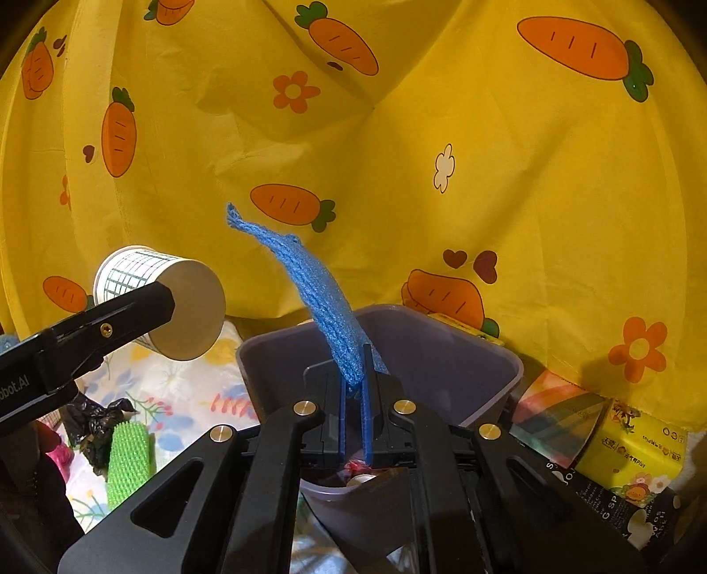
[request] Guess how far the spot at pixel (328, 133) is from the lens. Use cm. Format: JSON
[reply] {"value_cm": 45.5}
[request] Which is farther from the spot the photo was taken from, the spot at pixel (378, 63) or the spot at pixel (363, 158)? Format: JSON
[reply] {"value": "spot at pixel (363, 158)"}
[request] Say which is more distant from the camera: the spot at pixel (496, 161) or the spot at pixel (314, 436). Format: JSON
[reply] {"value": "spot at pixel (496, 161)"}
[request] Distance of the spot at pixel (256, 351) from the lens? Use cm. Format: JSON
[reply] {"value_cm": 30.6}
[request] distance from camera to the spot at pixel (127, 387)? Use cm. Format: JSON
[reply] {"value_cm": 31.5}
[request] How much is the distance from the spot at pixel (314, 436) to the spot at pixel (256, 351)? Use cm. Format: JSON
[reply] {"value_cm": 25.8}
